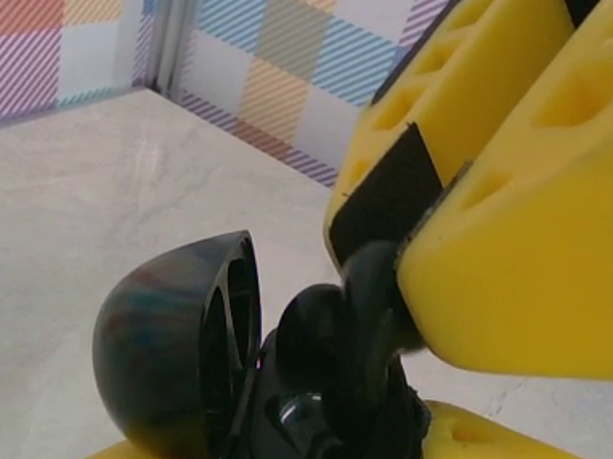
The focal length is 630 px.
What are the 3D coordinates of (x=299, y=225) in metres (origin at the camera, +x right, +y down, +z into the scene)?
(-0.007, -0.005, 0.642)

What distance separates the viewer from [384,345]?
75mm

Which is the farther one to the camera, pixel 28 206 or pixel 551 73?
pixel 28 206

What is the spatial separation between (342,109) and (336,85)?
0.099 feet

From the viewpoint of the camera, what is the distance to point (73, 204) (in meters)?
0.56

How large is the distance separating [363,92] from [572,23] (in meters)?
0.66

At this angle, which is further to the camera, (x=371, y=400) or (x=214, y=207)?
(x=214, y=207)

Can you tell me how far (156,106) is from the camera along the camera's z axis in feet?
2.51

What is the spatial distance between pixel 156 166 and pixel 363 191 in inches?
23.26

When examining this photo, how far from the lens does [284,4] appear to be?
2.462 feet

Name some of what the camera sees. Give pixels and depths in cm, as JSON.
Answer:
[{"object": "domed lid", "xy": [177, 342], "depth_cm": 6.4}, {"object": "black earbud", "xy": [360, 326], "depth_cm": 7.6}]

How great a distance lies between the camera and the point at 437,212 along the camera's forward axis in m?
0.07

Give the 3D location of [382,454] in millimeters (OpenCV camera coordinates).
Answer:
(8, 24, 69)

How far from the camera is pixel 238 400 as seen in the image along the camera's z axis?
8.2 cm

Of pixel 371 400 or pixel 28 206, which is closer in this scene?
pixel 371 400

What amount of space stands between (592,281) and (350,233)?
37mm

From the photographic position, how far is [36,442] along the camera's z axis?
0.37 m

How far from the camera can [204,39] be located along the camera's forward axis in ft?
2.70
